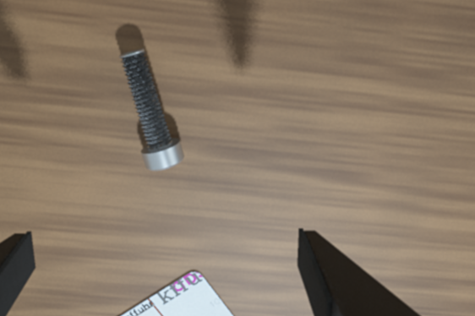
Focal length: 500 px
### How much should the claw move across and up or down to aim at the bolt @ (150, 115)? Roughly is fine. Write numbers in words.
Left: one centimetre, up: two centimetres.

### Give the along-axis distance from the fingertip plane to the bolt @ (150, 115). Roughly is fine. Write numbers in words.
Four centimetres.

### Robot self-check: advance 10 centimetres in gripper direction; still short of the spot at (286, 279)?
No.

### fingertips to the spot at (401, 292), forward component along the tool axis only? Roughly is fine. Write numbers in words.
Five centimetres.

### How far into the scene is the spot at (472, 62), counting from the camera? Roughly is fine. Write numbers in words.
Sixteen centimetres.

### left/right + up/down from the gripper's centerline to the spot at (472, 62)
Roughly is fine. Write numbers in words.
Right: nine centimetres, up: four centimetres.

